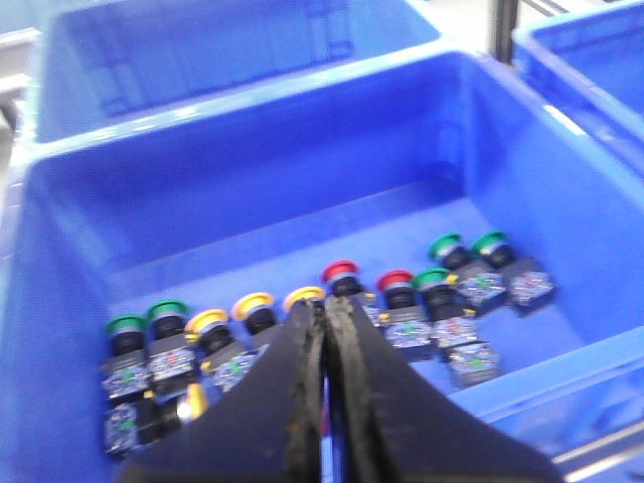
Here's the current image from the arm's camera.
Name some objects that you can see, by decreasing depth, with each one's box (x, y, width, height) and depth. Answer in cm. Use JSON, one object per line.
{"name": "blue plastic bin", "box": [25, 0, 415, 143], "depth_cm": 70.3}
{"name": "blue plastic bin", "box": [514, 1, 130, 173], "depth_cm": 53.4}
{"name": "blue plastic bin", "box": [0, 42, 644, 441], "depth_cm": 53.2}

